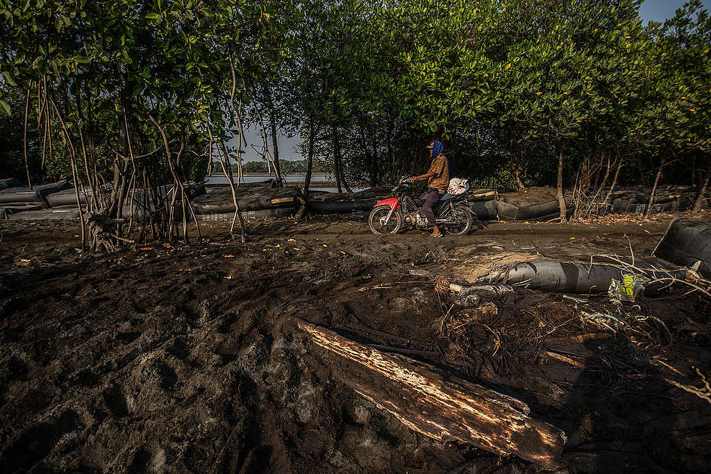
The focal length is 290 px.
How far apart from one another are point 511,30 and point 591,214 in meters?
5.14

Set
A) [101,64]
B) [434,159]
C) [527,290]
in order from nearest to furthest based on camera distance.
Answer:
1. [527,290]
2. [101,64]
3. [434,159]

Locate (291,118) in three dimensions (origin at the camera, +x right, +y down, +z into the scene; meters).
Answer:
(-1.66, -3.10, 7.63)

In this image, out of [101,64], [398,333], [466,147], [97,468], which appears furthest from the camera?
[466,147]

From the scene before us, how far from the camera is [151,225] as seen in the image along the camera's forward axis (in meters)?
5.69

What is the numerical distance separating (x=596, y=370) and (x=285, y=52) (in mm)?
5657

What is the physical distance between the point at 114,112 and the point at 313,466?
5.63 meters

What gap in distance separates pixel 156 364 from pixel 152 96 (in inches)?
158

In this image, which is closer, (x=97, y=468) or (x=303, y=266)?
(x=97, y=468)

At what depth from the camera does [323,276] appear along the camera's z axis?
3.79 metres

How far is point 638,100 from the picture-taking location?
259 inches

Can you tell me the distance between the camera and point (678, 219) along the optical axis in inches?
142

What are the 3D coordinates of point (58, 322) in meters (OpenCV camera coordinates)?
(-2.51, 0.72, 2.47)

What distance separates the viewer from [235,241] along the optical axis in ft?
17.5

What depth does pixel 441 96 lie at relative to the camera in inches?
281

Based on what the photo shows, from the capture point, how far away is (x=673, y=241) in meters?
3.55

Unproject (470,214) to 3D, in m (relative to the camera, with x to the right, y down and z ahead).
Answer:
(2.43, -0.47, 6.19)

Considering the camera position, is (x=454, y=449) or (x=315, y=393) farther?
(x=315, y=393)

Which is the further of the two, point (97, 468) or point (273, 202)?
point (273, 202)

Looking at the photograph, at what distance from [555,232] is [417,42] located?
542 centimetres

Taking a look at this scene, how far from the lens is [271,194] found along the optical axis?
7355mm

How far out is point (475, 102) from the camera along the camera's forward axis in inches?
263

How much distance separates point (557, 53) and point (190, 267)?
8216 millimetres
